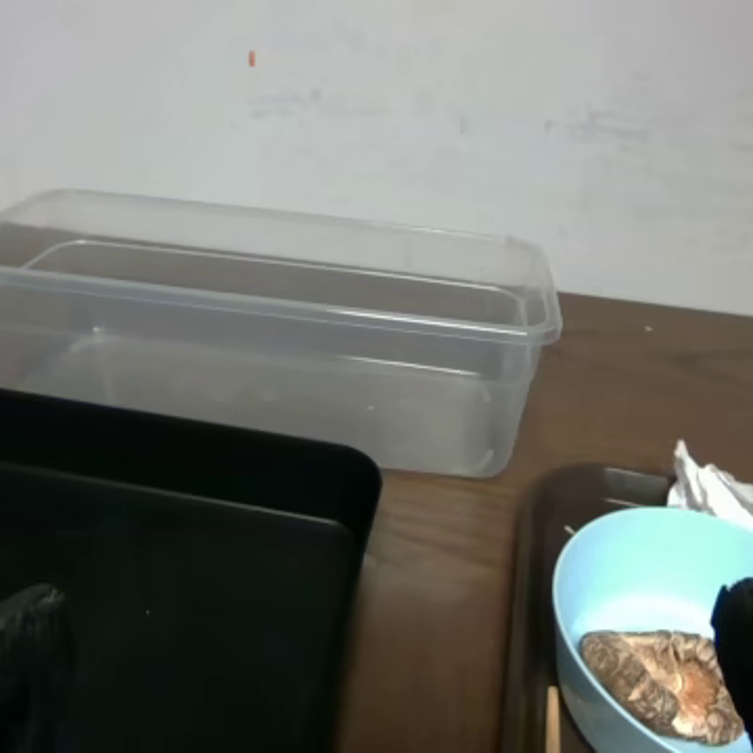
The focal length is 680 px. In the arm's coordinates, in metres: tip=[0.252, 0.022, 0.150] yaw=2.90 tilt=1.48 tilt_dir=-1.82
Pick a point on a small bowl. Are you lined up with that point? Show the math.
Small bowl: pixel (647, 565)
Where the gripper would land, going straight down: below the image
Error right in the image ≈ 0.124 m
Error up in the image ≈ 0.147 m
Image right, in the arm's axes = (cos(yaw), sin(yaw)) = (cos(2.90), sin(2.90)) = (-0.971, 0.239)
Image up, in the arm's axes = (-sin(yaw), cos(yaw)) = (-0.239, -0.971)
Move = error right × image right + error up × image up = 0.124 × (-0.971, 0.239) + 0.147 × (-0.239, -0.971) = (-0.156, -0.113) m
New position = tip + move = (0.252, 0.022) + (-0.156, -0.113) = (0.096, -0.091) m
Length of the move = √((-0.156)² + (-0.113)²) = 0.193 m
Lined up (within 0.02 m)? 0.193 ≥ 0.02, so no
